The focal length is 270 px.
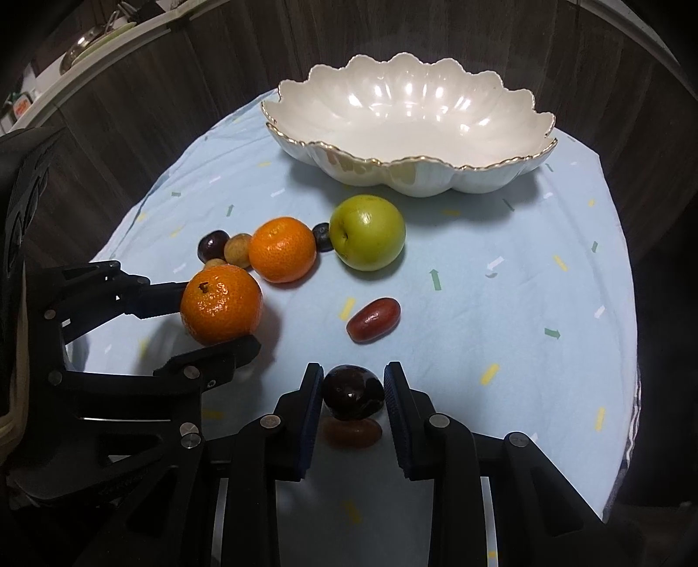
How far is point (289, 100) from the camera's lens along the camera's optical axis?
0.23 m

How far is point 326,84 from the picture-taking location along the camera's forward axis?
9.99 inches

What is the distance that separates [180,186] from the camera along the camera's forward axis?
0.25 m

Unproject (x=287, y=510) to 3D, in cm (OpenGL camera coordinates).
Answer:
(-3.7, -11.9, -11.4)

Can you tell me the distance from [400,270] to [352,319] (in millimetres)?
50

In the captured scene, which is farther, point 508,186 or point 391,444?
point 508,186

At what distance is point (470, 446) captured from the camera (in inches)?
2.42

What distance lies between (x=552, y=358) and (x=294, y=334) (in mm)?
167

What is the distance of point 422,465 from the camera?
0.204ft

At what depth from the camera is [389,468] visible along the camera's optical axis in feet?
0.40

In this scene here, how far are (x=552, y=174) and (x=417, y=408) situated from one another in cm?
28.6

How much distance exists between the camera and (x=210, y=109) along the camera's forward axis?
0.65 m

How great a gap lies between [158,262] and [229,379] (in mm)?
171

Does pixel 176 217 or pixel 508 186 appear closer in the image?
pixel 508 186

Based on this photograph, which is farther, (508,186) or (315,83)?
(315,83)

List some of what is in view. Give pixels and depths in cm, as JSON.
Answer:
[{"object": "dark plum", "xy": [352, 391], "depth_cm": 11.5}, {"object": "red date", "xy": [352, 433], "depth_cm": 12.4}]

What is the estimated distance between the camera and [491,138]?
22.8 cm

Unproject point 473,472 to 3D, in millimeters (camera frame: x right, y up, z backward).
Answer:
(30, -43, -52)
